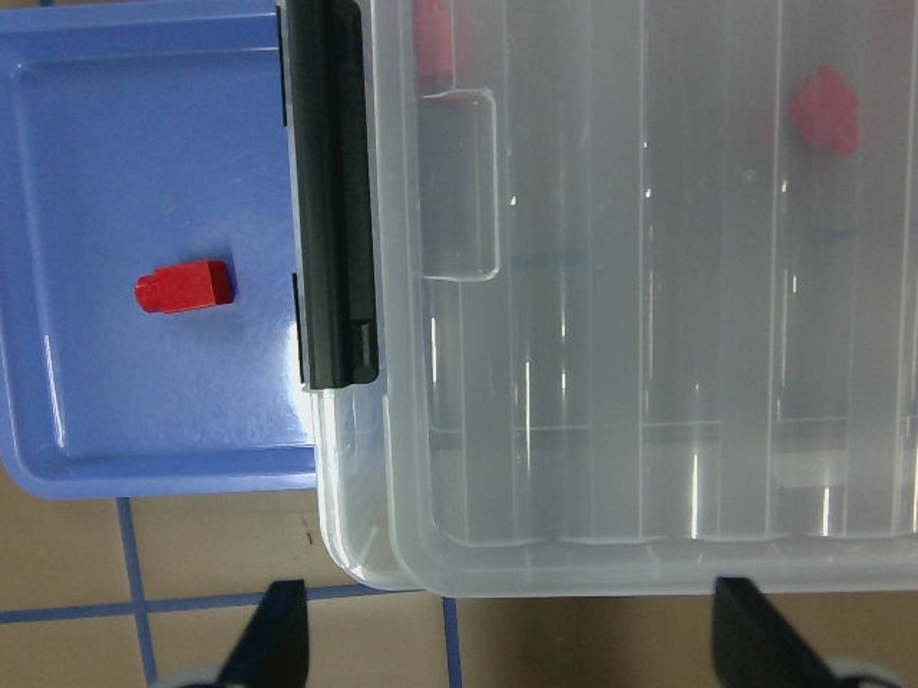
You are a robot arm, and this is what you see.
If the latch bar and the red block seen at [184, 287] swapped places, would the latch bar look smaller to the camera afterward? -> Yes.
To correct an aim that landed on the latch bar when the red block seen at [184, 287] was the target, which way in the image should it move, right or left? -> Left.
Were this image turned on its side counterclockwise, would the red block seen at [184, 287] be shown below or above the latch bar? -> Below.
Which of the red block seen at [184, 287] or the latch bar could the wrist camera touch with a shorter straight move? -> The latch bar.
